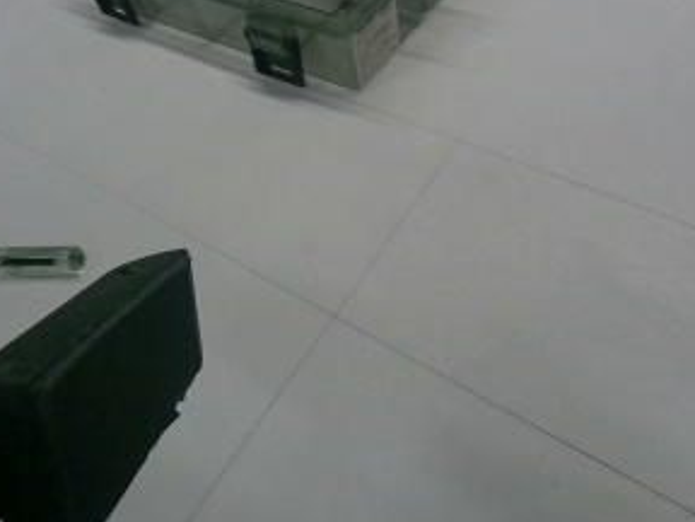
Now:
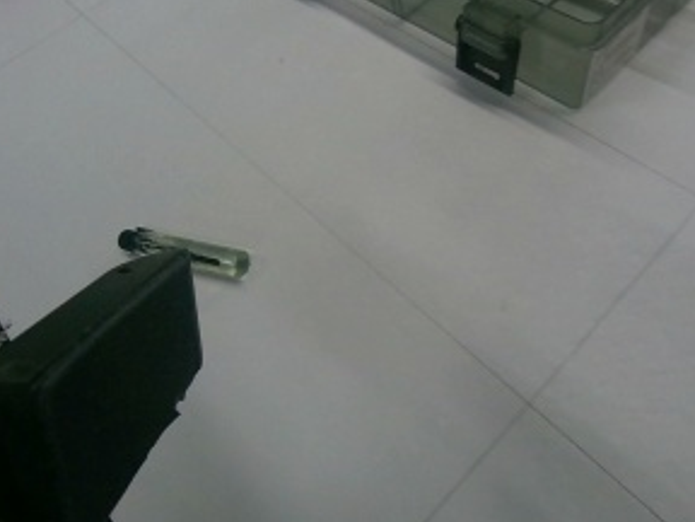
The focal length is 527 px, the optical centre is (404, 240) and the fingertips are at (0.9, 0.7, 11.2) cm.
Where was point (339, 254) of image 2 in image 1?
[167, 235]
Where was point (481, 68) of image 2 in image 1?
[277, 69]
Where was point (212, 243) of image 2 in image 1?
[44, 246]
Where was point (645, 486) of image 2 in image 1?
[428, 355]
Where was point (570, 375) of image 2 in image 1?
[365, 287]
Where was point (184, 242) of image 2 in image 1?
[16, 250]
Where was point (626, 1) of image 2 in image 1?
out of view
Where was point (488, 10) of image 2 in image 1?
[266, 18]
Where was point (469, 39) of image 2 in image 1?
[259, 45]
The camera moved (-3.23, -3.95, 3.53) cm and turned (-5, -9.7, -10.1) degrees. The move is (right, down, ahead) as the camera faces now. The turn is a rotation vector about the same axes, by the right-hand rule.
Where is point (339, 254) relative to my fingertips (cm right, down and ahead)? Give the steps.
In image 1: (167, 235)
Lens distortion: small
With the camera's turn undone = (167, 235) rotated by (5, 9.7, 10.1) degrees = (274, 159)
Parallax in y = 159 - 254 = -95 px
Pixels from centre = 159 - 240 = -81 px
Depth = (focal length × move down - pixels from centre × move ahead) / parallax = (527 × (-3.95) - (-81) × 3.53) / (-95) = (-2081.65 - (-285.93)) / (-95) = -1795.72 / (-95) = 18.9 cm
Right of the camera = (x - centre x) × depth / focal length = (339 - 404) × 18.9 / 527 = -2.3 cm
Down from the camera = (y - centre y) × depth / focal length = (254 - 240) × 18.9 / 527 = 0.5 cm
From the fingertips = (right, down, depth) - fingertips = (-2.3, 0.5, 18.9) - (0.9, 0.7, 11.2) = (-3.2, -0.2, 7.7) cm
Between the fingers? no
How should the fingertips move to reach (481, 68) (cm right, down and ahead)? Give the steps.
In image 1: (277, 69)
Lens distortion: small
With the camera's turn undone = (277, 69) rotated by (5, 9.7, 10.1) degrees = (402, 9)
Parallax in x = 402 - 481 = -79 px
Pixels from centre = 402 - 404 = -2 px
Depth = (focal length × move right - pixels from centre × move ahead) / parallax = (527 × (-3.23) - (-2) × 3.53) / (-79) = (-1702.21 - (-7.06)) / (-79) = -1695.15 / (-79) = 21.5 cm
Right of the camera = (x - centre x) × depth / focal length = (481 - 404) × 21.5 / 527 = 3.1 cm
Down from the camera = (y - centre y) × depth / focal length = (68 - 240) × 21.5 / 527 = -7.0 cm
From the fingertips = (right, down, depth) - fingertips = (3.1, -7.0, 21.5) - (0.9, 0.7, 11.2) = (2.2, -7.7, 10.3) cm
Between the fingers? no
